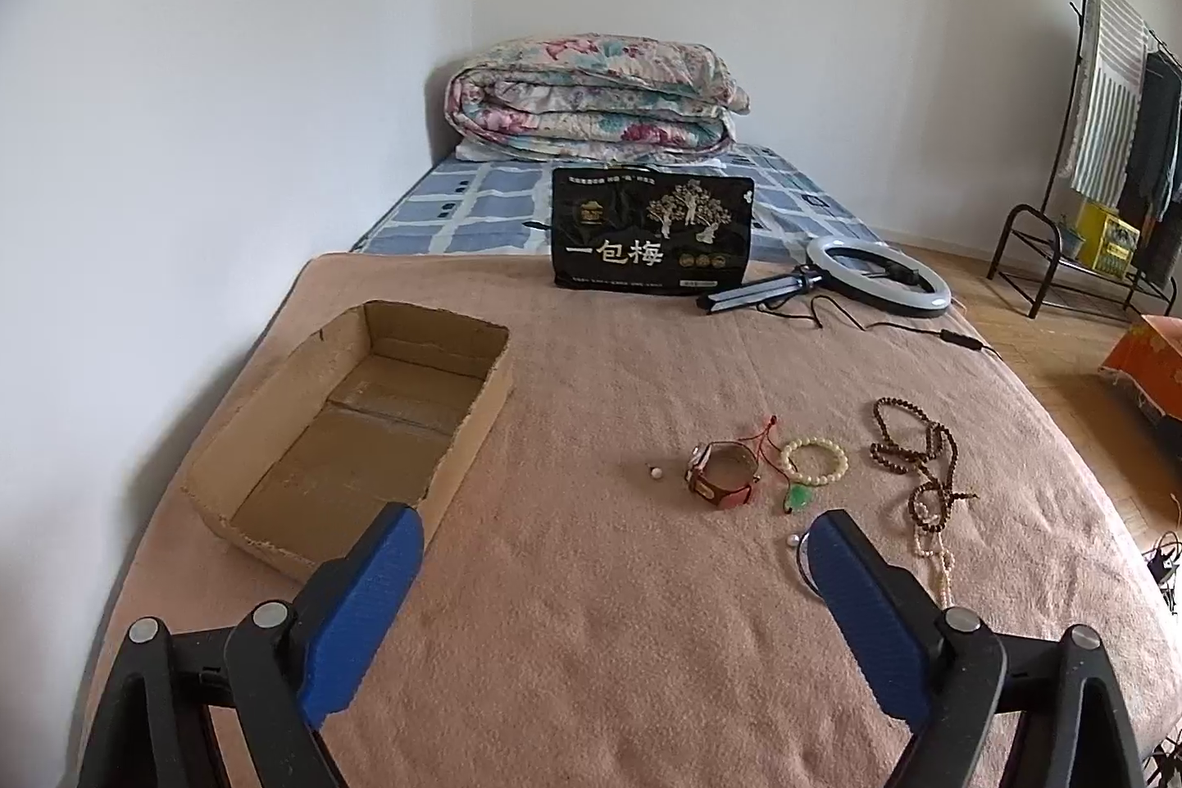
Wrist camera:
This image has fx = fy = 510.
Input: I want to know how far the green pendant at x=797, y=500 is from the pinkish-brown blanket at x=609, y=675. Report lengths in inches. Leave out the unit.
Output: 7.9
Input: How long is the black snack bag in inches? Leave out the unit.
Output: 9.5
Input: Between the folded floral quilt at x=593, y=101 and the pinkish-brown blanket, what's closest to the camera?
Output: pinkish-brown blanket
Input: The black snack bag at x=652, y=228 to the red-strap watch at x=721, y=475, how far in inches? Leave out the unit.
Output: 12.4
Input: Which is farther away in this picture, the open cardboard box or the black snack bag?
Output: black snack bag
